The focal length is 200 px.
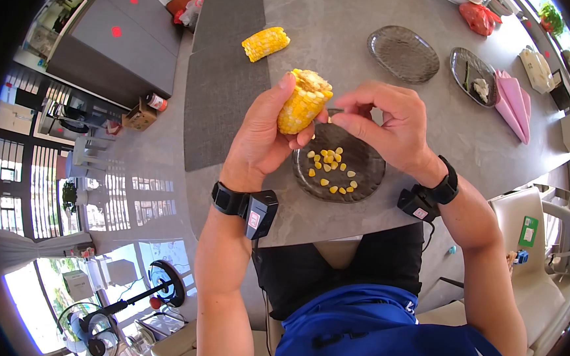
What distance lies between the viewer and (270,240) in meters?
0.332

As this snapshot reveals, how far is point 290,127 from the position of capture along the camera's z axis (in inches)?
9.16

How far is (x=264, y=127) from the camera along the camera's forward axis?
217 millimetres

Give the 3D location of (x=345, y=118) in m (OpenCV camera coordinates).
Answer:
(0.062, -0.061, 0.196)

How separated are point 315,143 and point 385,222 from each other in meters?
0.173

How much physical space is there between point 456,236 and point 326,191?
0.800 ft

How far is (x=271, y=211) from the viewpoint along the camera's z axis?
0.250 m

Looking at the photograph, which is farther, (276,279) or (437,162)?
(276,279)

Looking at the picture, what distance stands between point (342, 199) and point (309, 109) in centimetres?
15.4

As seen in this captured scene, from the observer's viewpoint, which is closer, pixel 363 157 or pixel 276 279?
pixel 363 157

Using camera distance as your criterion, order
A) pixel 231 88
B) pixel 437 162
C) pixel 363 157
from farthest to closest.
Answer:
1. pixel 231 88
2. pixel 363 157
3. pixel 437 162

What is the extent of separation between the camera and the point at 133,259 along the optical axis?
2.264m

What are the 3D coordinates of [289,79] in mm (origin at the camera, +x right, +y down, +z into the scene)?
(3, -97, 184)

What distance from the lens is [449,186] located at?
20.1 cm

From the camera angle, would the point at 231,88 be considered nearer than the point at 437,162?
No

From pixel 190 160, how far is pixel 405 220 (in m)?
0.408

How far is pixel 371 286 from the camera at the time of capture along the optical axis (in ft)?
1.340

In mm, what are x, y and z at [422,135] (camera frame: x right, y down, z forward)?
(141, -44, 172)

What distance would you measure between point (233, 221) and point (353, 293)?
0.342m

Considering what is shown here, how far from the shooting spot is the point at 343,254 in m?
0.565

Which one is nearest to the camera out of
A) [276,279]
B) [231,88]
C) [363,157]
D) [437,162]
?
[437,162]

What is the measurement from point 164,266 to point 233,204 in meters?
1.564

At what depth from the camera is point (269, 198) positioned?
247 millimetres
